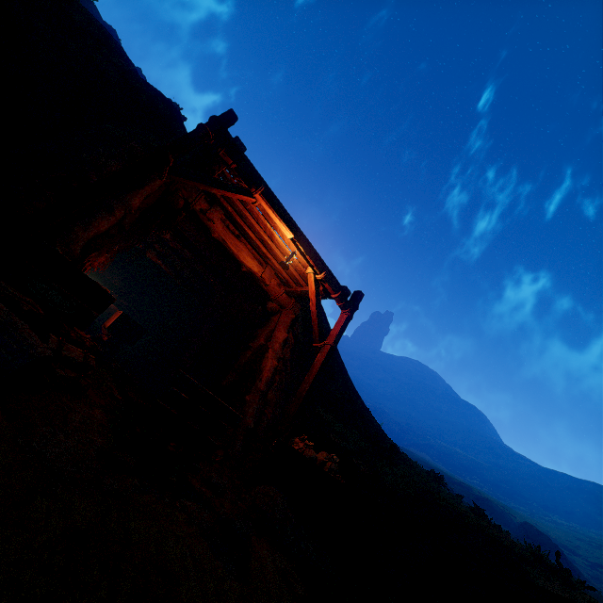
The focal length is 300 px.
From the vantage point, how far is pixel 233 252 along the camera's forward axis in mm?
7930

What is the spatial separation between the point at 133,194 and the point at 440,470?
7219 centimetres

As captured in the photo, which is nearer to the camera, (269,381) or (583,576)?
(269,381)

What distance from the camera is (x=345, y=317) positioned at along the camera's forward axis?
23.6ft

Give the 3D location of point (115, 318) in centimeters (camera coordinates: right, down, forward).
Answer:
(-633, 59, 1026)

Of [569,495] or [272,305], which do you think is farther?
[569,495]

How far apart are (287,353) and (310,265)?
2.93 m

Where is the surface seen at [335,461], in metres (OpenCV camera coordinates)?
(0.62, 2.87, 5.42)

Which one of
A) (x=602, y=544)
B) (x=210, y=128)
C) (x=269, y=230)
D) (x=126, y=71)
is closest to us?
(x=210, y=128)

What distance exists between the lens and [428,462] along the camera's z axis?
220 feet

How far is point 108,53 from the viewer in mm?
8516

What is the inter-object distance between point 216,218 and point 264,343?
3.64 meters

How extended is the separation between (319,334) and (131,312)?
59.8 feet

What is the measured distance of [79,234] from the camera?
16.1 feet

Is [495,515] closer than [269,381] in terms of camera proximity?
No

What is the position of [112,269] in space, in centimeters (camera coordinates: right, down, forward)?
(-1136, -190, 1812)

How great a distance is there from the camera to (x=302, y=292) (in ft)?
27.4

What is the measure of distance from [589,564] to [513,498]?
34.4 m

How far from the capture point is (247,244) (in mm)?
8336

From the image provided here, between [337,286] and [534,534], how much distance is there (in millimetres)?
48566

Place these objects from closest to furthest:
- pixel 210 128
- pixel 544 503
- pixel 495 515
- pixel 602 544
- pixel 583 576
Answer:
pixel 210 128 → pixel 583 576 → pixel 495 515 → pixel 602 544 → pixel 544 503

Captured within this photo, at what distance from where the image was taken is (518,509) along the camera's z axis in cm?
6812

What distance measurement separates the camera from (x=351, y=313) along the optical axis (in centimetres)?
730
